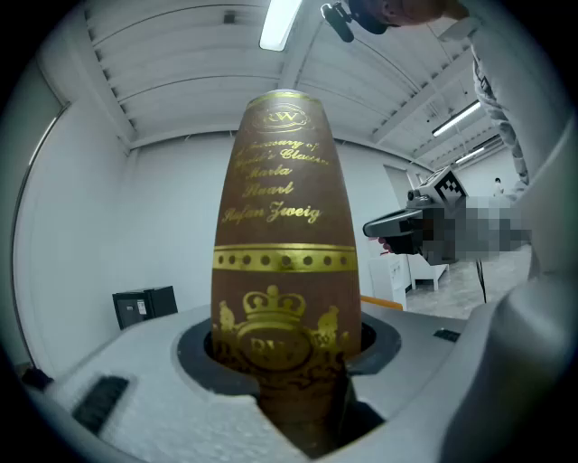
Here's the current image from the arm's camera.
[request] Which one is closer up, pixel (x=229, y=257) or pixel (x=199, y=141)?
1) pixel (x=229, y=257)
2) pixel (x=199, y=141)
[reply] 1) pixel (x=229, y=257)
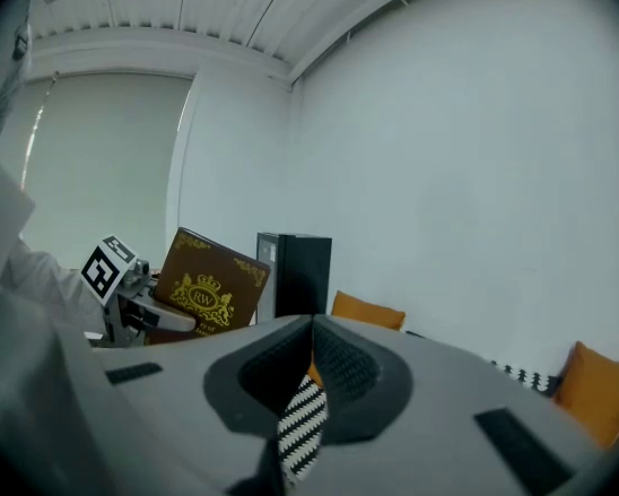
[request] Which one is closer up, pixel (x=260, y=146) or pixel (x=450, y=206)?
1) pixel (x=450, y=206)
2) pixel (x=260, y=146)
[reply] 1) pixel (x=450, y=206)
